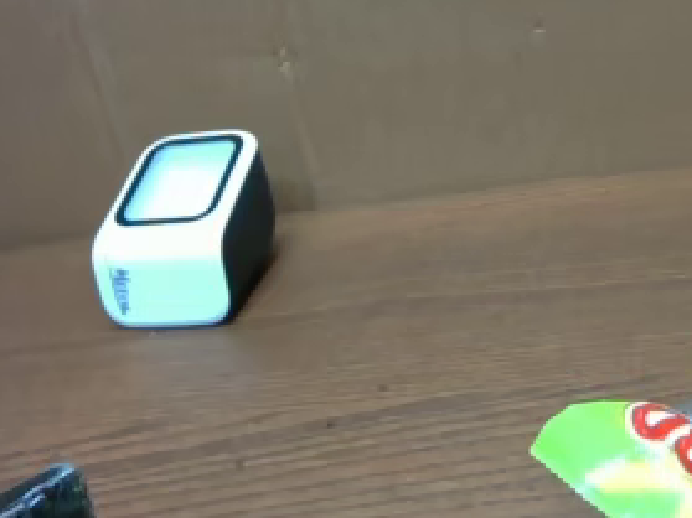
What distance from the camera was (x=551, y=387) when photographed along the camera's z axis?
0.399 meters

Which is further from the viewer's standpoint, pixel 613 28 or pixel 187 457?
pixel 613 28

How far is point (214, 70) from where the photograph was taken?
2.090 feet

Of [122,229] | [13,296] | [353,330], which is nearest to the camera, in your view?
[353,330]

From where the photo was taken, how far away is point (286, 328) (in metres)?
0.512

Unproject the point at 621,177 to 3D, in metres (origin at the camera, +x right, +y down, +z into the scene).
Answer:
(0.213, -0.063, 0.595)

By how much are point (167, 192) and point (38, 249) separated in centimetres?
21.4

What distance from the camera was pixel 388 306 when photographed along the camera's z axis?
505 millimetres

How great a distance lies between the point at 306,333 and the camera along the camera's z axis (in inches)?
19.71

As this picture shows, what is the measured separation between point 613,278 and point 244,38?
331 mm

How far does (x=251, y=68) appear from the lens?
2.065 feet

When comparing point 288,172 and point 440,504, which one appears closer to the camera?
point 440,504

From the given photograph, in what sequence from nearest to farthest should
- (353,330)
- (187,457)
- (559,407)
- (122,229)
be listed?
(559,407) → (187,457) → (353,330) → (122,229)

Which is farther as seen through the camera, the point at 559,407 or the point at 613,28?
the point at 613,28

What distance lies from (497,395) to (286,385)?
12.0cm

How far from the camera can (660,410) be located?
0.900 ft

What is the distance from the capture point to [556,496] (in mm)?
336

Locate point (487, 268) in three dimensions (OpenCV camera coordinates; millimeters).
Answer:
(93, 6, 518)

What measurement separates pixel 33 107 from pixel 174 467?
38.3cm

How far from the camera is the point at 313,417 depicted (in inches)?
16.81

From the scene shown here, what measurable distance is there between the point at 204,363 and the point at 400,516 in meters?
0.186

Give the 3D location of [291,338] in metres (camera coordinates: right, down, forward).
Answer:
(-0.030, 0.047, 0.499)

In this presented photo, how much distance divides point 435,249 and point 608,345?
0.558 ft
